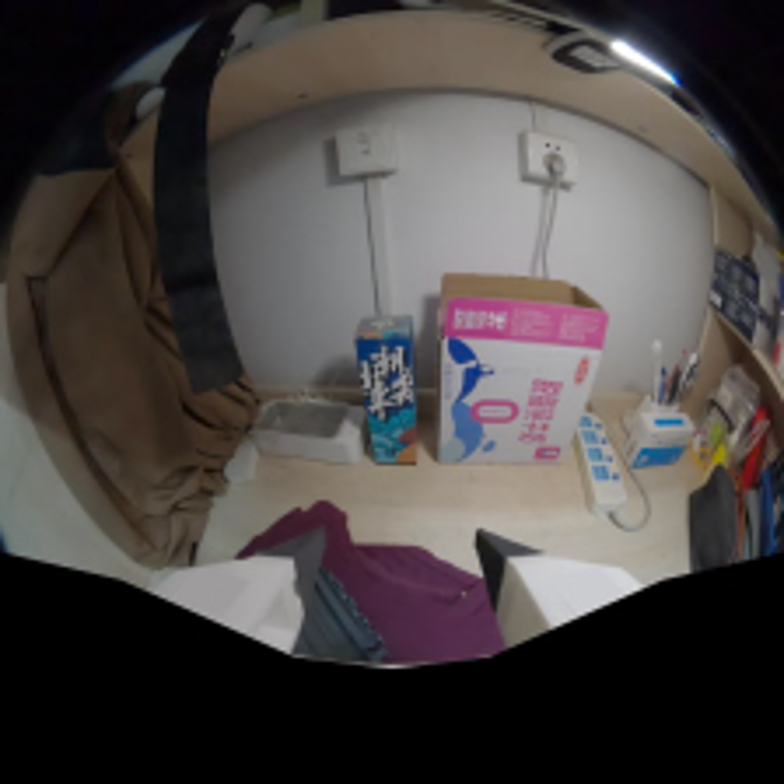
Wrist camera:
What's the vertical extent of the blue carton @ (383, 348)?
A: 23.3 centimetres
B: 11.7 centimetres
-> A
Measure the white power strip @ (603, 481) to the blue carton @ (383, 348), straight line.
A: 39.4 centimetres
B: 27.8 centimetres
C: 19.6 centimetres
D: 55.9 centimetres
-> A
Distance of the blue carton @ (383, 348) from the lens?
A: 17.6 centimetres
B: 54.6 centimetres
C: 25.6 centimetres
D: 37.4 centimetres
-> D
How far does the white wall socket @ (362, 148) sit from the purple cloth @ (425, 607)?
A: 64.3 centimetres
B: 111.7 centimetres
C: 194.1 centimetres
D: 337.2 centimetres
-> A
